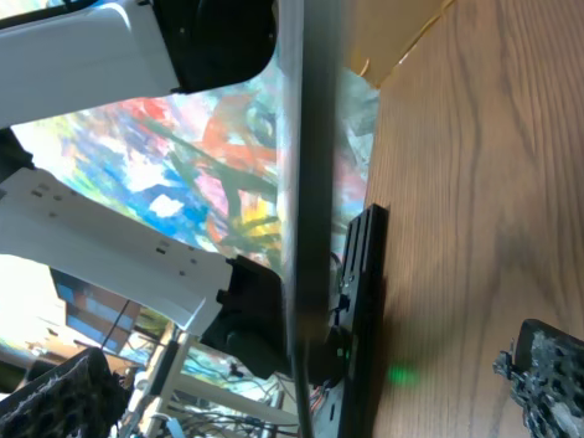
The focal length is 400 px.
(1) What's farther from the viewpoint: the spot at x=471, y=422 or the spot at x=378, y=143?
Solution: spot at x=378, y=143
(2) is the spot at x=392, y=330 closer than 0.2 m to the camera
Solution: no
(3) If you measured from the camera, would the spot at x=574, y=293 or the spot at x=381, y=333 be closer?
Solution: spot at x=574, y=293
